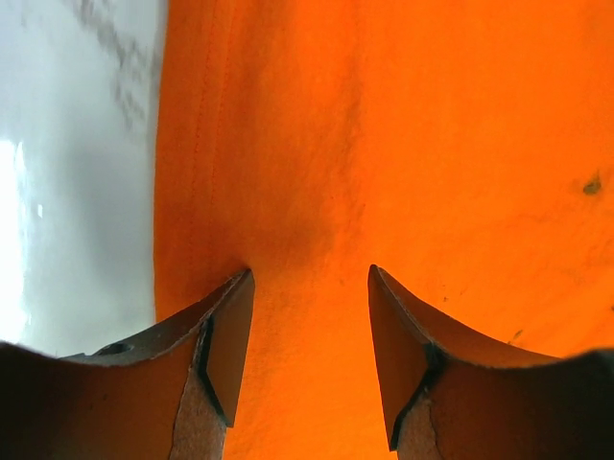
- Are you pointing at the orange fabric at x=425, y=139 closely enough that the miss is under 20mm?
- nope
- Along the direction of approach, how far does the orange fabric at x=425, y=139 lie ahead of the tips?
- 64mm
